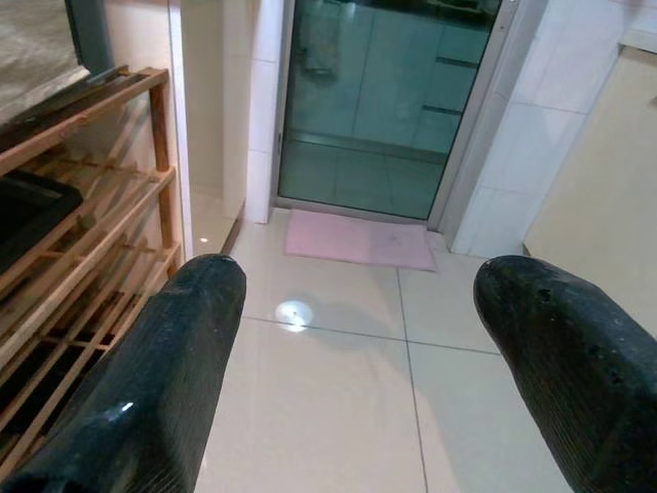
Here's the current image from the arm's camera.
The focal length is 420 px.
Ranking the spot at pixel (575, 111) and the spot at pixel (178, 127) by depth, the farther comes out as the spot at pixel (575, 111).
From where the picture was taken, the spot at pixel (272, 85) is about 1.200 m away.
From the viewpoint of this photo, the spot at pixel (393, 335) is 1.125 m away.
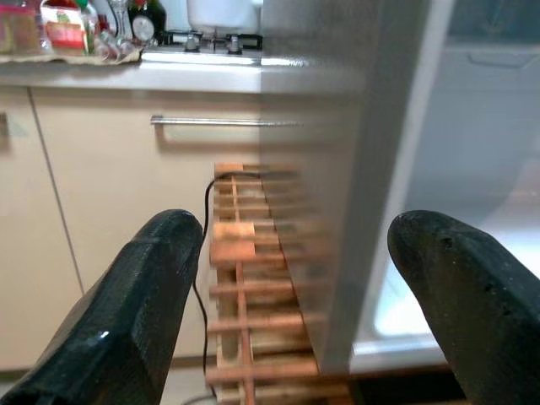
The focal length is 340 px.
Ranking the spot at pixel (325, 325) and the spot at pixel (242, 148) by depth, the farther comes out as the spot at pixel (242, 148).
From where the picture was taken, the spot at pixel (54, 114) is about 0.585 m away.
From the viewpoint of this photo, the spot at pixel (232, 110) is 0.608 m away.
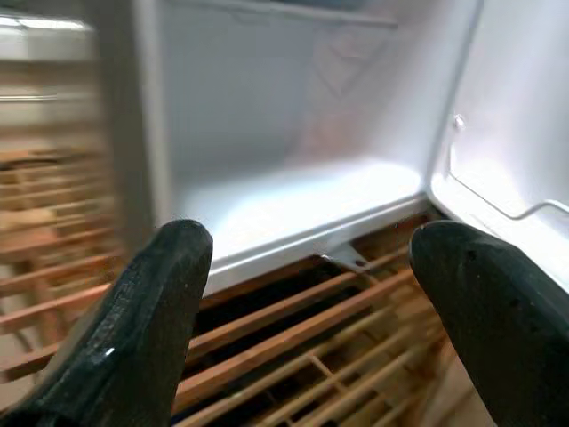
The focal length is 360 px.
Ranking the spot at pixel (331, 266) and the spot at pixel (546, 308) by depth, the farther comes out as the spot at pixel (331, 266).
From where the picture was taken, the spot at pixel (19, 231) is about 0.390 m away.
From the viewpoint of this photo, the spot at pixel (63, 277) is 0.343 m away.
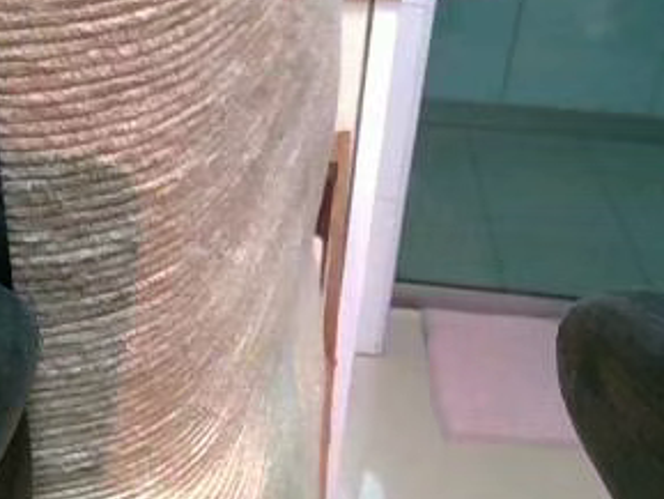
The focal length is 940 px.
Ranking the spot at pixel (65, 44) and the spot at pixel (70, 346) by depth, the farther comes out as the spot at pixel (70, 346).
From where the picture was taken, the spot at pixel (14, 442) is about 0.121 m away.
From the viewpoint of this photo, the spot at pixel (118, 102) is 0.100 m away.
